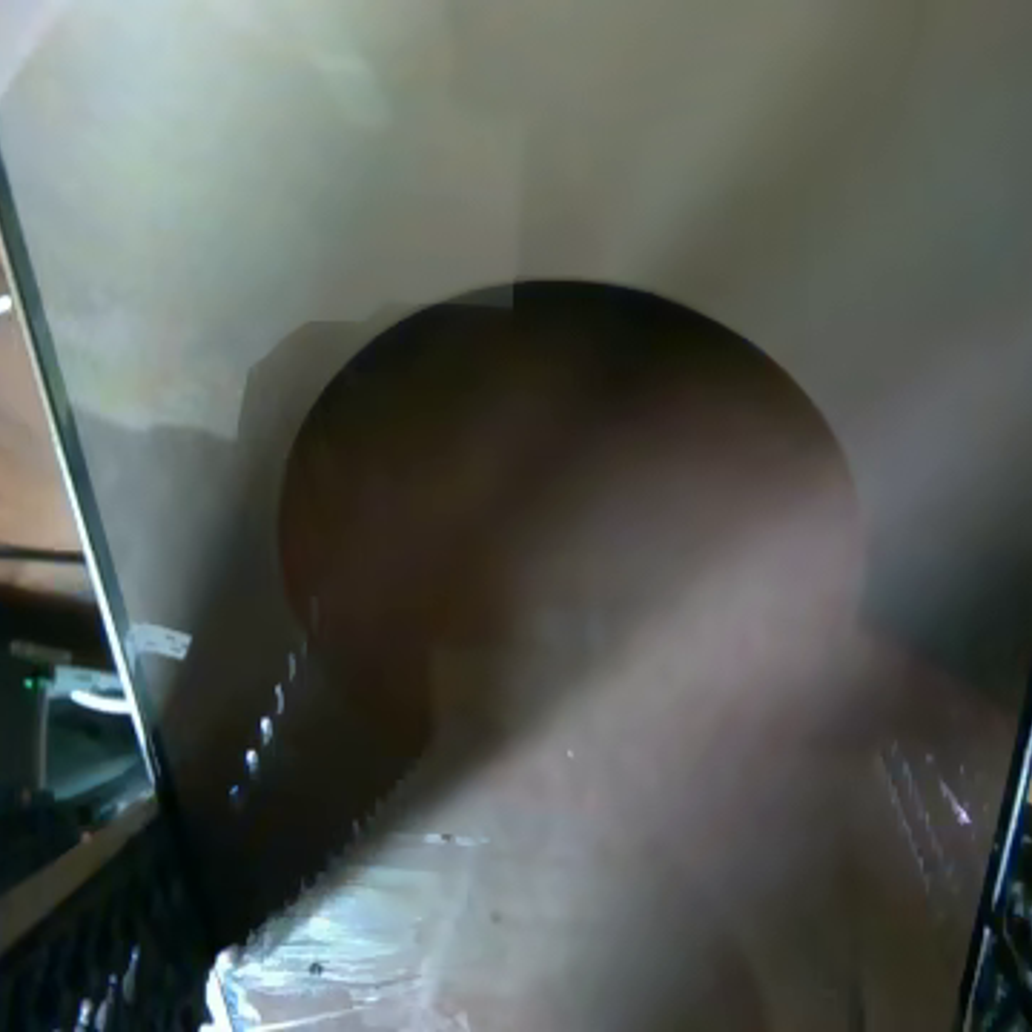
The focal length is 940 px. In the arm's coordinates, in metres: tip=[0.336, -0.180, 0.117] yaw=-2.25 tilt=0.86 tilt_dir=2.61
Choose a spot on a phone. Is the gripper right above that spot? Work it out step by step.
Phone: pixel (606, 577)
Where the gripper would land: (601, 847)
Error right in the picture ≈ 0.004 m
Error up in the picture ≈ 0.028 m
Picture right, in the arm's axes = (cos(yaw), sin(yaw)) = (cos(-2.25), sin(-2.25)) = (-0.628, -0.778)
Picture up, in the arm's axes = (-sin(yaw), cos(yaw)) = (0.778, -0.628)
Move = error right · picture right + error up · picture up = 0.004 · (-0.628, -0.778) + 0.028 · (0.778, -0.628) = (0.019, -0.021) m
Goal = tip + move = (0.336, -0.180) + (0.019, -0.021) = (0.355, -0.201) m
Length of the move = √(0.019² + (-0.021)²) = 0.028 m
Lined up (within 0.02 m)? 0.028 ≥ 0.02, so no
